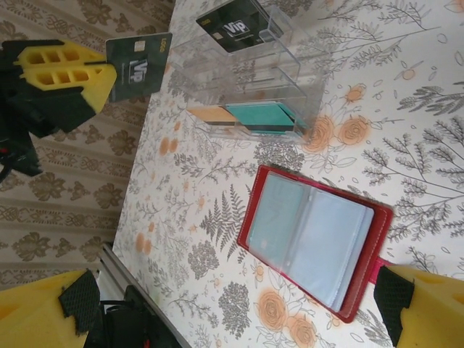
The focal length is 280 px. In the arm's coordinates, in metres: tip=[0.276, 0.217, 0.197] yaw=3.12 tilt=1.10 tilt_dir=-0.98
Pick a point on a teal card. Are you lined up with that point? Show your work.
Teal card: pixel (264, 116)
Where the gripper would land if lowered straight down: (422, 279)
Offset right in the picture ≈ -0.104 m
Offset up in the picture ≈ 0.174 m
Picture right, in the arm's axes = (cos(yaw), sin(yaw)) = (cos(3.12), sin(3.12)) = (-1.000, 0.022)
Picture up, in the arm's axes = (-sin(yaw), cos(yaw)) = (-0.022, -1.000)
Move = offset right × picture right + offset up × picture up = -0.104 × (-1.000, 0.022) + 0.174 × (-0.022, -1.000) = (0.100, -0.176) m
Target = tip + move = (0.276, 0.217) + (0.100, -0.176) = (0.376, 0.041) m
Length of the move = √(0.100² + (-0.176)²) = 0.202 m
Lined up (within 0.02 m)? 0.202 ≥ 0.02, so no
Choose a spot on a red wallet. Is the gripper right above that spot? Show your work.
Red wallet: pixel (312, 235)
Where the gripper would land if lowered straight down: (422, 279)
Offset right in the picture ≈ -0.082 m
Offset up in the picture ≈ 0.041 m
Picture right, in the arm's axes = (cos(yaw), sin(yaw)) = (cos(3.12), sin(3.12)) = (-1.000, 0.022)
Picture up, in the arm's axes = (-sin(yaw), cos(yaw)) = (-0.022, -1.000)
Move = offset right × picture right + offset up × picture up = -0.082 × (-1.000, 0.022) + 0.041 × (-0.022, -1.000) = (0.081, -0.043) m
Target = tip + move = (0.276, 0.217) + (0.081, -0.043) = (0.357, 0.174) m
Length of the move = √(0.081² + (-0.043)²) = 0.092 m
Lined up (within 0.02 m)? 0.092 ≥ 0.02, so no
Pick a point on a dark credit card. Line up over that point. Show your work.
Dark credit card: pixel (138, 65)
Where the gripper would land if lowered straight down: (422, 279)
Offset right in the picture ≈ -0.121 m
Offset up in the picture ≈ 0.174 m
Picture right, in the arm's axes = (cos(yaw), sin(yaw)) = (cos(3.12), sin(3.12)) = (-1.000, 0.022)
Picture up, in the arm's axes = (-sin(yaw), cos(yaw)) = (-0.022, -1.000)
Move = offset right × picture right + offset up × picture up = -0.121 × (-1.000, 0.022) + 0.174 × (-0.022, -1.000) = (0.117, -0.177) m
Target = tip + move = (0.276, 0.217) + (0.117, -0.177) = (0.393, 0.040) m
Length of the move = √(0.117² + (-0.177)²) = 0.212 m
Lined up already (within 0.02 m)? 0.212 ≥ 0.02, so no
